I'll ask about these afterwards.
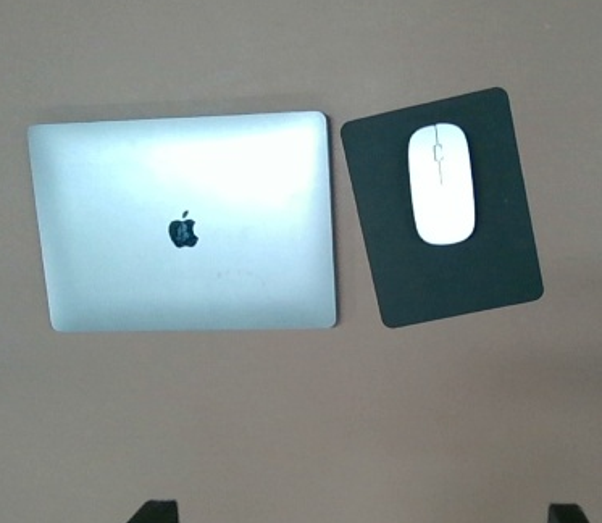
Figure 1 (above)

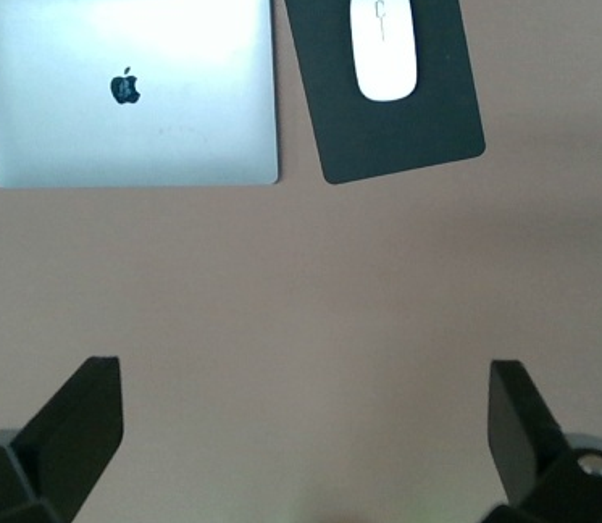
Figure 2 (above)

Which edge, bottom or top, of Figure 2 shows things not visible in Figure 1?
bottom
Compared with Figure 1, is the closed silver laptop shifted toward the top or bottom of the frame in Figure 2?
top
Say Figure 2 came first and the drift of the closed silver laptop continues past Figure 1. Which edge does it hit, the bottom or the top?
the bottom
